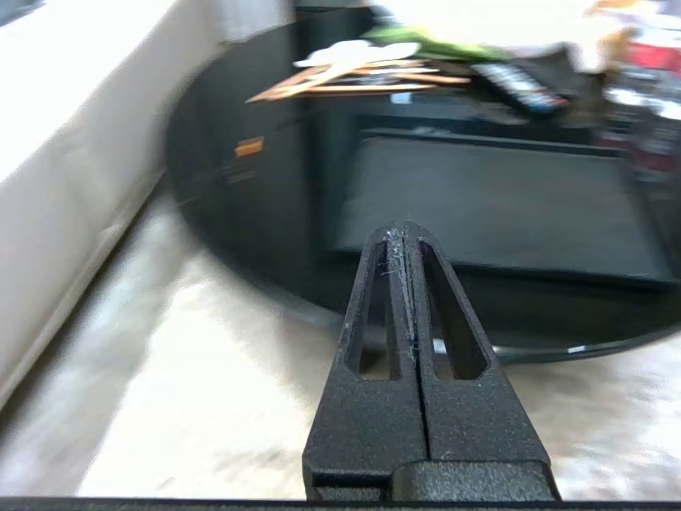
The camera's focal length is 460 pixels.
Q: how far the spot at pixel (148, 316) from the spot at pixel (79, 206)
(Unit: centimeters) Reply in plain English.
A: Measured in 3D, the distance from the spot at pixel (148, 316) to the spot at pixel (79, 206) is 27.5 cm.
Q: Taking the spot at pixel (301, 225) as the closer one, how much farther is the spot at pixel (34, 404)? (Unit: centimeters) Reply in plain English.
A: How much farther the spot at pixel (34, 404) is than the spot at pixel (301, 225) from the camera: 35.9 cm.
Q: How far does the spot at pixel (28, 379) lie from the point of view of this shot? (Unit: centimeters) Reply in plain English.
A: The range from the camera to the spot at pixel (28, 379) is 95.7 cm.
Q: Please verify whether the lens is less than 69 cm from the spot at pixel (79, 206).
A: Nope
